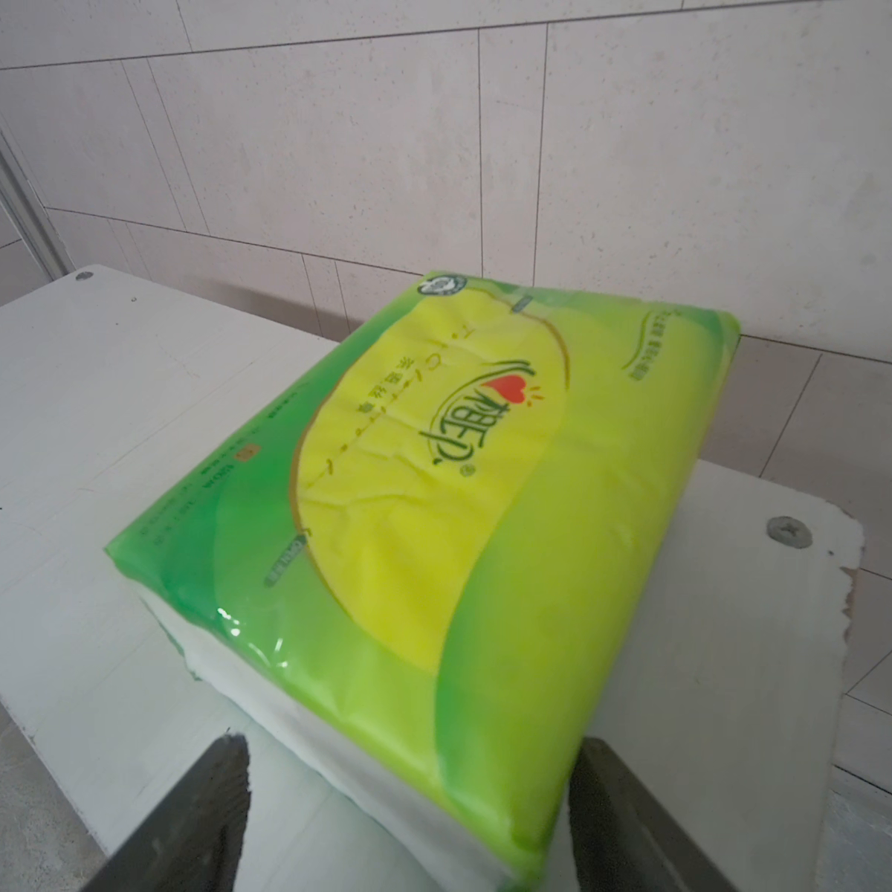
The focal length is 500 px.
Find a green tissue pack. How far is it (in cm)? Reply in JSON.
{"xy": [487, 502], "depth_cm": 10.0}
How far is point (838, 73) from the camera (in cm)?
20.4
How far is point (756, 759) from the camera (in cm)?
11.9
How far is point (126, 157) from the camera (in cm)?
48.9
